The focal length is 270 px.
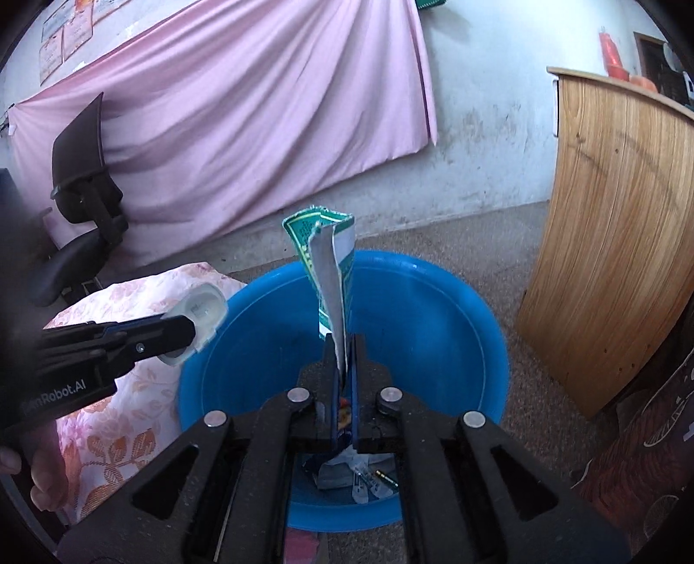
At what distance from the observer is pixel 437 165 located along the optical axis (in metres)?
1.092

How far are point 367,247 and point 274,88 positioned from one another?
0.770 m

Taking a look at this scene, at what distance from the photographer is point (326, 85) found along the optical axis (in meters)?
0.751

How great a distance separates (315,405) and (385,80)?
105.3cm

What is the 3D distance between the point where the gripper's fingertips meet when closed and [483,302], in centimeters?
14.1

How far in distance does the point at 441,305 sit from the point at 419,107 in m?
0.936

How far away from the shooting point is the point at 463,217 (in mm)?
1278

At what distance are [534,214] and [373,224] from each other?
986 millimetres

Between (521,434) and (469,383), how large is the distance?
0.519m

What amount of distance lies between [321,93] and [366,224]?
613mm

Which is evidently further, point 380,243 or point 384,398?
point 380,243

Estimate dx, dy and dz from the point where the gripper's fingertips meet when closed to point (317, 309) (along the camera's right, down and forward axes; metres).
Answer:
(-0.031, 0.004, 0.188)

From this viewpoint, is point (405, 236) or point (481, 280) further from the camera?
point (405, 236)

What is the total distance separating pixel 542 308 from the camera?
55.0cm

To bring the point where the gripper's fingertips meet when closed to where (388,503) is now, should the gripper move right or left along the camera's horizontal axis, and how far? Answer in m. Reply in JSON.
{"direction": "right", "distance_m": 0.025}

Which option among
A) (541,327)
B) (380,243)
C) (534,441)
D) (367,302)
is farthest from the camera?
(380,243)

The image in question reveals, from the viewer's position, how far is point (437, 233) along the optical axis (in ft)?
3.905

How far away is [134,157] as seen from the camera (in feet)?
2.320

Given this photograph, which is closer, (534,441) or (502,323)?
(534,441)

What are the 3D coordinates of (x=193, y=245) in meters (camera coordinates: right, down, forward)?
(-0.608, -0.125, 0.964)

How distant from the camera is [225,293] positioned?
30.2 centimetres

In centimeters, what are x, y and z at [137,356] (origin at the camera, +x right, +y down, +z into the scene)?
(-10.2, 4.0, 9.9)

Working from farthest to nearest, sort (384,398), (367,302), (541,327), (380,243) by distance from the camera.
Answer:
(380,243) > (541,327) > (367,302) > (384,398)

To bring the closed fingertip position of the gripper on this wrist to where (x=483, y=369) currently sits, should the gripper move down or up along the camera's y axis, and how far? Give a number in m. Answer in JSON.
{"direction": "down", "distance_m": 0.033}

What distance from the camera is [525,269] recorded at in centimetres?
90.2

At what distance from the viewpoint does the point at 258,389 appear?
279 mm

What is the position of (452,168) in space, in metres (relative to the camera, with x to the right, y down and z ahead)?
(0.521, -0.508, 1.114)
